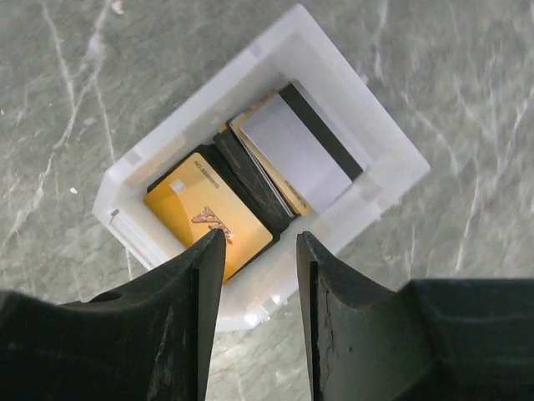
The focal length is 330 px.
**Question:** How much jaw opening does the white-grey VIP card at pixel <275, 129> require in cm? Leave out the unit.
**Answer:** 3.6

**Question:** How much does the white-grey VIP card at pixel <275, 129> measure along its longest side in cm? Leave out the unit.
**Answer:** 8.6

**Question:** what depth is the orange-gold card at pixel <193, 200> at
[cm] Leave out the unit.
**Answer:** 24.0

**Question:** What is the depth value of the white-grey VIP card at pixel <275, 129> in cm? Leave out the unit.
**Answer:** 23.5

